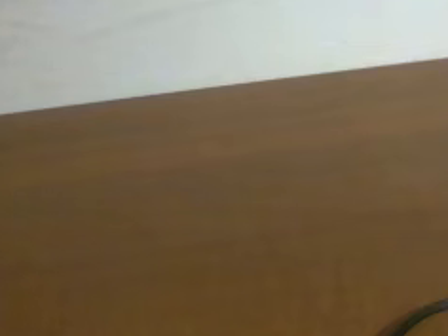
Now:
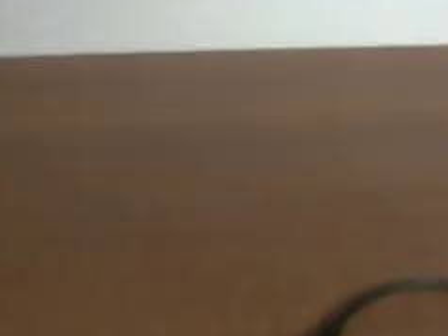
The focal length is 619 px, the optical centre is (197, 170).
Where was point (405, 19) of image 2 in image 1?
[425, 33]
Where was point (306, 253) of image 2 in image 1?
[347, 276]
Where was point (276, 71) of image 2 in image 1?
[300, 97]
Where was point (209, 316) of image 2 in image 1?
out of view
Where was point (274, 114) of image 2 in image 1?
[301, 140]
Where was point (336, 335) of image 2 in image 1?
out of view
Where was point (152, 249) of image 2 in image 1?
[189, 285]
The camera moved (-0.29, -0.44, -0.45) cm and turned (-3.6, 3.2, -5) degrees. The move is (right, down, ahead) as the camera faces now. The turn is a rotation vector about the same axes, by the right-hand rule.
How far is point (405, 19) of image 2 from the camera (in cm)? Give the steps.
In image 1: (425, 33)
Lens distortion: small
With the camera's turn undone = (425, 33) rotated by (3.6, -3.2, 5) degrees = (402, 14)
Shift in y = 14 − 19 = -5 px, too small to triangulate
Depth ≈ 64.8 cm
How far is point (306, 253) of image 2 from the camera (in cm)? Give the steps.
In image 1: (347, 276)
Lens distortion: small
With the camera's turn undone = (347, 276) rotated by (3.6, -3.2, 5) degrees = (302, 246)
Shift in y = 246 − 253 = -7 px, too small to triangulate
Depth ≈ 38.3 cm
